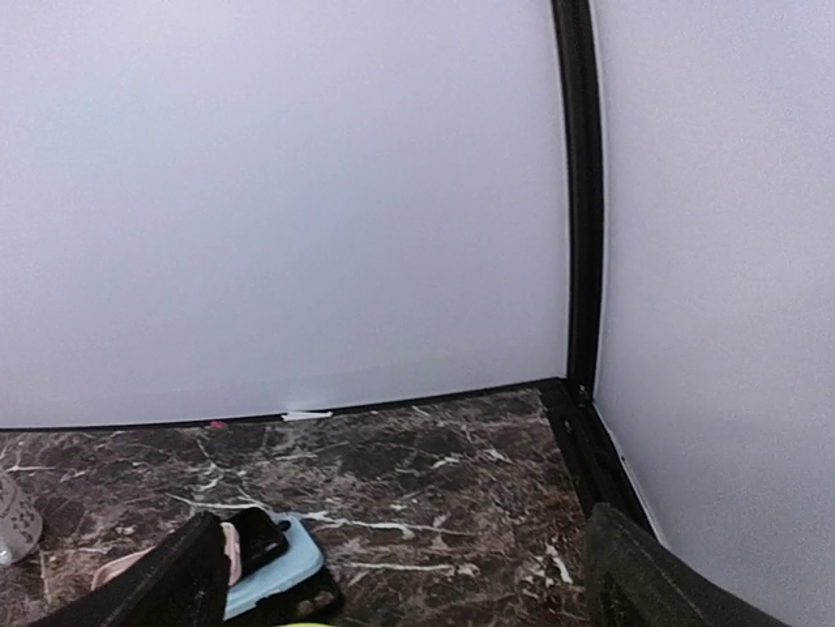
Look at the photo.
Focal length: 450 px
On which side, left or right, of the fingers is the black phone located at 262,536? left
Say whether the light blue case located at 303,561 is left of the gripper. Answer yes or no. yes
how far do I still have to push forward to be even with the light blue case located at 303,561 13.6 cm
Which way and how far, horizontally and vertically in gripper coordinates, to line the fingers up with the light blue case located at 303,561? left: 8.2 cm; down: 22.5 cm
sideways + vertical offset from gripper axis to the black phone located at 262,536 left: 12.1 cm; down: 22.5 cm
